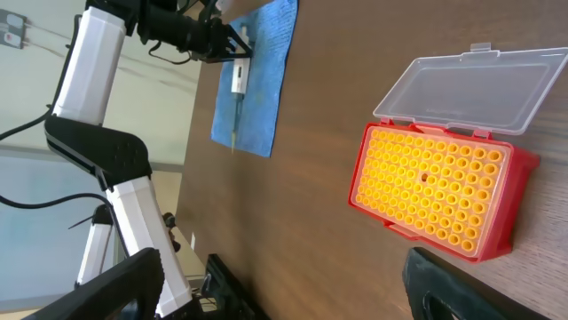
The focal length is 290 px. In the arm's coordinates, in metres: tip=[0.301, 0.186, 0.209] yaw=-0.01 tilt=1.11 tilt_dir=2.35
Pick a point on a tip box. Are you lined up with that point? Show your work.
Tip box: pixel (434, 192)
Spot straight below the gripper: (486, 240)
Offset right in the image: about -0.033 m
Offset up in the image: about 0.034 m
Image right, in the arm's axes = (cos(yaw), sin(yaw)) = (cos(-0.01), sin(-0.01)) = (1.000, -0.010)
Image up, in the arm's axes = (-sin(yaw), cos(yaw)) = (0.010, 1.000)
Move = offset right * image right + offset up * image up = -0.033 * (1.000, -0.010) + 0.034 * (0.010, 1.000) = (-0.033, 0.034) m
New position = tip + move = (0.301, 0.186) + (-0.033, 0.034) = (0.268, 0.220) m
Length of the move = sqrt((-0.033)^2 + 0.034^2) = 0.047 m
Lined up (within 0.02 m)? 0.047 >= 0.02, so no
